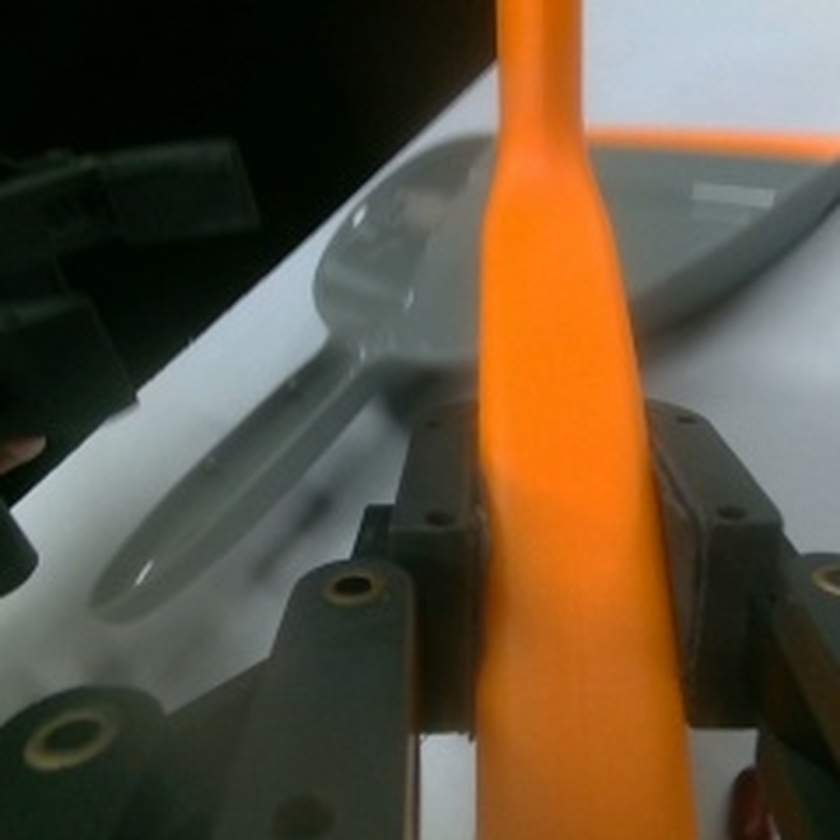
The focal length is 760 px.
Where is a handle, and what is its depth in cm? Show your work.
Location: (215, 505)
Opposite edges: (104, 615), (363, 355)
Span in pixels = √((363 − 104)² + (615 − 355)²) = 367 px
Physical span ≈ 10.1 cm
Distance = focal length × physical span / span in pixels = 760 × 10.1 / 367 = 20.9 cm
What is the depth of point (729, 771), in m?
0.141
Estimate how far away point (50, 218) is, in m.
0.195
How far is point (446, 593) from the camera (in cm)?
7.6
